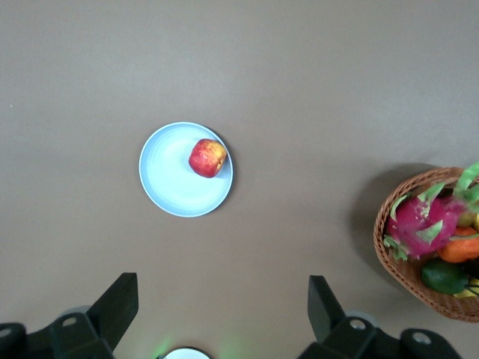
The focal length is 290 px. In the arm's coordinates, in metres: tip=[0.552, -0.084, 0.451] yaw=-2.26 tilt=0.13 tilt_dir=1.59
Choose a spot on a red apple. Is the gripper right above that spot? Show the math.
Red apple: at (208, 158)
Going straight down, the gripper lands at: (258, 175)
Gap right in the picture: about -0.087 m
Gap up in the picture: about 0.043 m
Picture right, in the arm's axes = (cos(yaw), sin(yaw)) = (cos(-2.26), sin(-2.26)) = (-0.636, -0.772)
Picture up, in the arm's axes = (-sin(yaw), cos(yaw)) = (0.772, -0.636)
Move = gap right * picture right + gap up * picture up = -0.087 * (-0.636, -0.772) + 0.043 * (0.772, -0.636) = (0.089, 0.040) m
New position = tip + move = (0.552, -0.084) + (0.089, 0.040) = (0.641, -0.044) m
Length of the move = sqrt(0.089^2 + 0.040^2) = 0.098 m
Lined up (within 0.02 m)? 0.098 >= 0.02, so no
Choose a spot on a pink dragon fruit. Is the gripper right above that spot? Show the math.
Pink dragon fruit: at (423, 220)
Going straight down, the gripper lands at: (258, 175)
Gap right in the picture: about 0.276 m
Gap up in the picture: about -0.059 m
Picture right, in the arm's axes = (cos(yaw), sin(yaw)) = (cos(-2.26), sin(-2.26)) = (-0.636, -0.772)
Picture up, in the arm's axes = (-sin(yaw), cos(yaw)) = (0.772, -0.636)
Move = gap right * picture right + gap up * picture up = 0.276 * (-0.636, -0.772) + (-0.059) * (0.772, -0.636) = (-0.221, -0.176) m
New position = tip + move = (0.552, -0.084) + (-0.221, -0.176) = (0.331, -0.260) m
Length of the move = sqrt((-0.221)^2 + (-0.176)^2) = 0.283 m
Lined up (within 0.02 m)? 0.283 >= 0.02, so no
